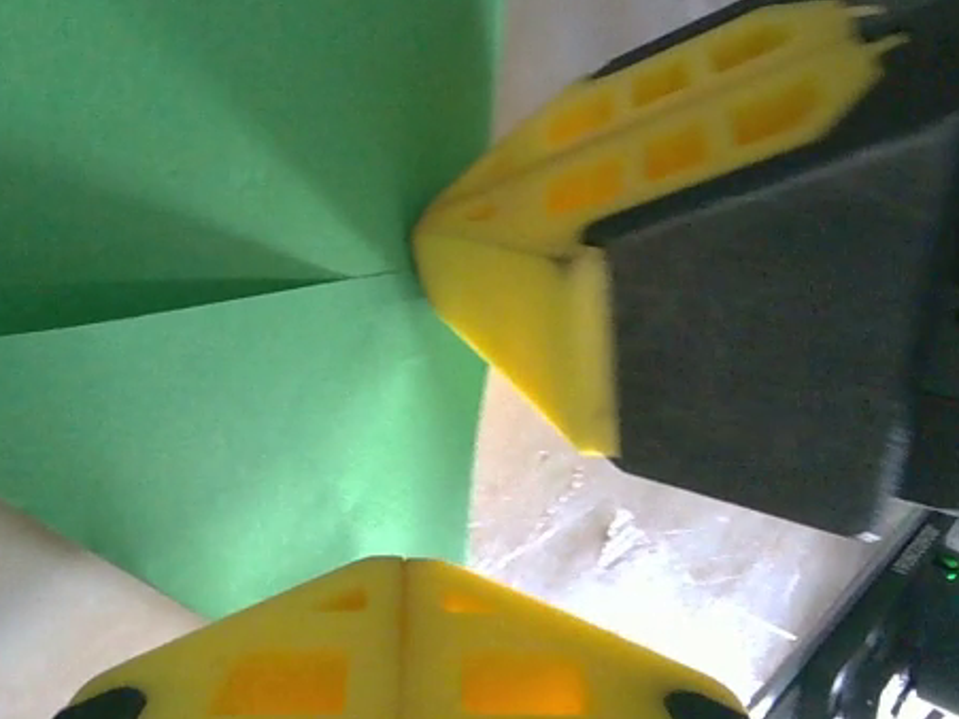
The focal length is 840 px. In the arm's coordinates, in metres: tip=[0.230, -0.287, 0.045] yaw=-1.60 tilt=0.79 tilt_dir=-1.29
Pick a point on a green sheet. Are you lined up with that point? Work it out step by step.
Green sheet: pixel (96, 54)
Where the gripper would land if lowered straight down: (245, 505)
Offset right in the image ≈ -0.018 m
Offset up in the image ≈ 0.060 m
Image right, in the arm's axes = (cos(yaw), sin(yaw)) = (cos(-1.60), sin(-1.60)) = (-0.029, -1.000)
Image up, in the arm's axes = (-sin(yaw), cos(yaw)) = (1.000, -0.029)
Move = offset right × image right + offset up × image up = -0.018 × (-0.029, -1.000) + 0.060 × (1.000, -0.029) = (0.061, 0.016) m
Target = tip + move = (0.230, -0.287) + (0.061, 0.016) = (0.291, -0.271) m
Length of the move = √(0.061² + 0.016²) = 0.063 m
Lined up (within 0.02 m)? 0.063 ≥ 0.02, so no
